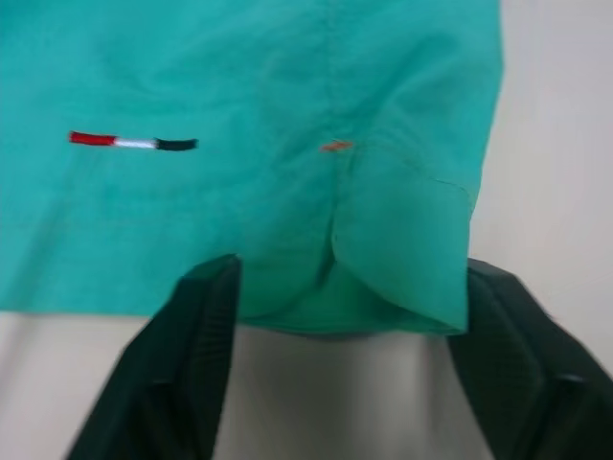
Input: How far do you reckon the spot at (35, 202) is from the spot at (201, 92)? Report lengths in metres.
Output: Approximately 0.067 metres.
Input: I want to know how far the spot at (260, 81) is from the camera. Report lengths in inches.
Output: Approximately 5.1 inches.
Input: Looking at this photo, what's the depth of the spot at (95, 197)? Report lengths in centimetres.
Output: Approximately 12.7 centimetres.
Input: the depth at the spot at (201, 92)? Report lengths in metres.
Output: Approximately 0.133 metres.
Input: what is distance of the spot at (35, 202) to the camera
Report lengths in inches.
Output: Approximately 4.9 inches.
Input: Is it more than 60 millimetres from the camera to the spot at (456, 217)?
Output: Yep.
